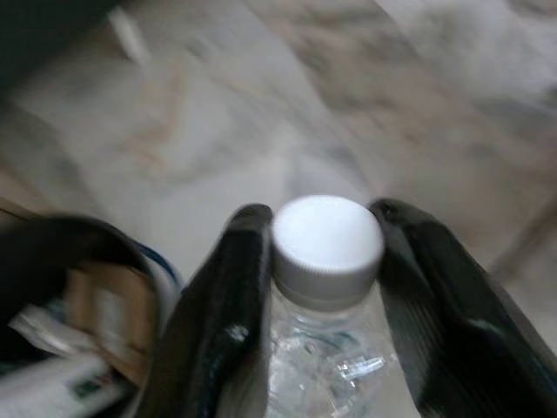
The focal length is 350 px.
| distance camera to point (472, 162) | 0.885 m |
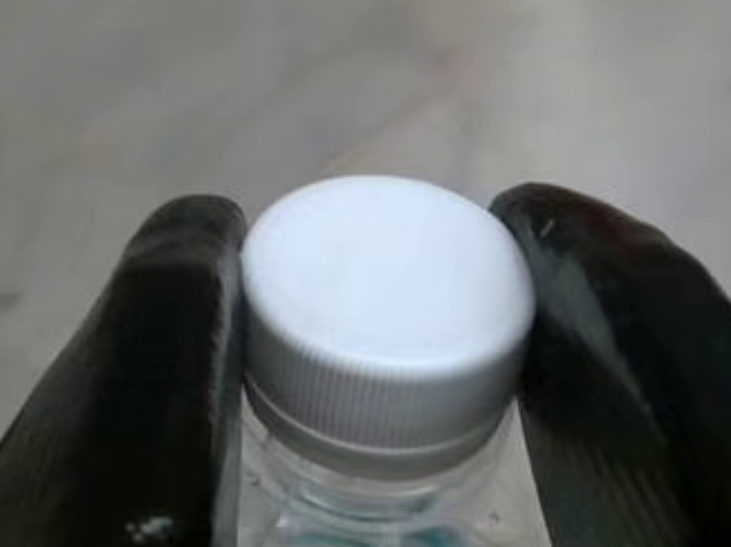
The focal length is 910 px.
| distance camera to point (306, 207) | 0.093 m |
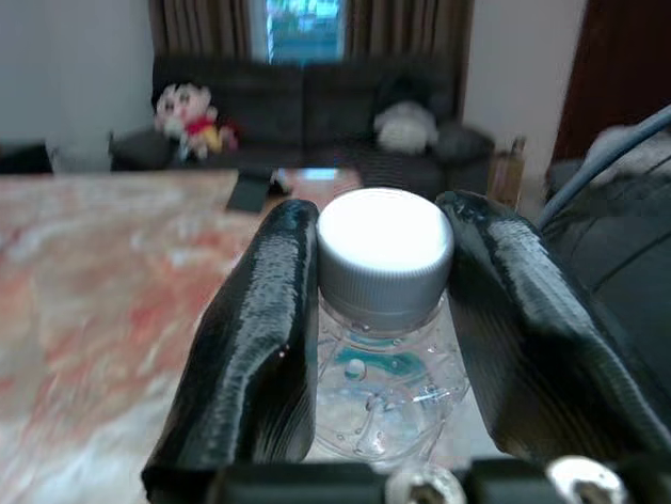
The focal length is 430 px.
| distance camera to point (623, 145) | 0.200 m |
